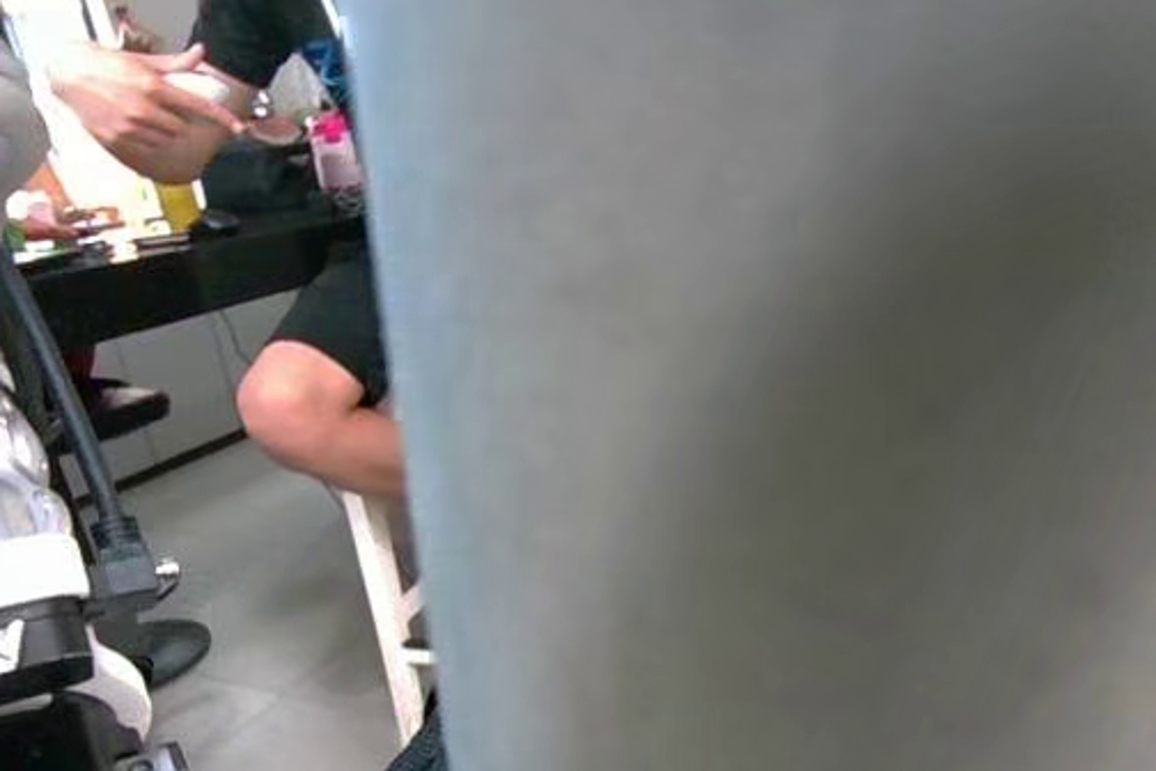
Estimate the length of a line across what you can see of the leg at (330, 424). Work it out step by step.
Actual span ≈ 11.0 cm
Opposite edges: (298, 469), (360, 384)
Span in pixels = √((360 − 298)² + (469 − 384)²) = 105 px
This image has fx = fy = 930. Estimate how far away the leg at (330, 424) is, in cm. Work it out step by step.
Distance from the camera = focal length × actual span ÷ span in pixels = 930 × 11.0 ÷ 105 = 97.4 cm
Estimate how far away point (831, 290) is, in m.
0.04
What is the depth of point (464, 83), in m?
0.04
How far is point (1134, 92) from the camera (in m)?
0.04
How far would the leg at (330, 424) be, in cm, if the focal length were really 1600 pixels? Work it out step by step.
Distance from the camera = focal length × actual span ÷ span in pixels = 1600 × 11.0 ÷ 105 = 167.6 cm
